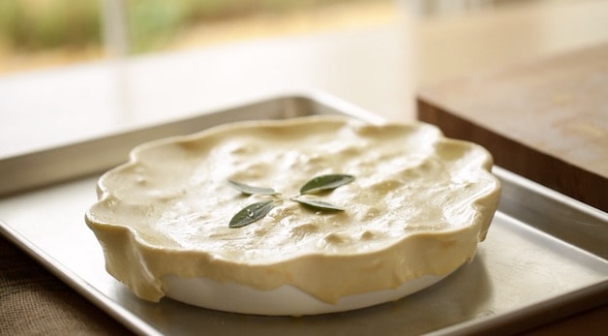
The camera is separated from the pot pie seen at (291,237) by 99.4 cm.
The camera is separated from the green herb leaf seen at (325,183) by 107.0 cm.
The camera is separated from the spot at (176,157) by 115.9 cm.
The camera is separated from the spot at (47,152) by 123.5 cm.
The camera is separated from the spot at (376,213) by 102.4 cm.
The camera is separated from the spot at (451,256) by 98.4 cm.
